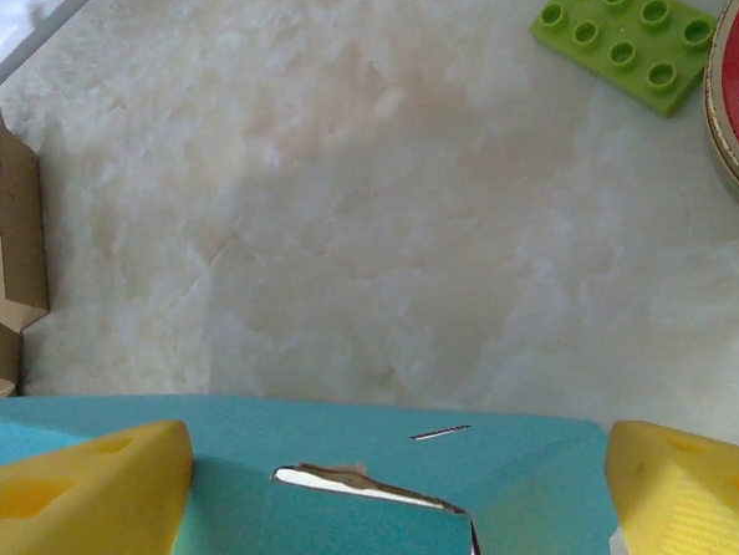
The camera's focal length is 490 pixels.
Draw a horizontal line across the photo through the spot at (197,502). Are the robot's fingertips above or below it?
Above

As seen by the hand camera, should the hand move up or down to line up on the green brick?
Up

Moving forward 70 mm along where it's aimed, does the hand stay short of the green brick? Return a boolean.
True

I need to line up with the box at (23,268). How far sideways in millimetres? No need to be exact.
Left 300 mm

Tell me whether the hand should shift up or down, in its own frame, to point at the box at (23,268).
Down

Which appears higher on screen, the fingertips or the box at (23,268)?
The box at (23,268)

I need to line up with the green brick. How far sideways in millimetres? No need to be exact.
Right 83 mm

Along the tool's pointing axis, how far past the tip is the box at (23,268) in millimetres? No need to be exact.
280 mm

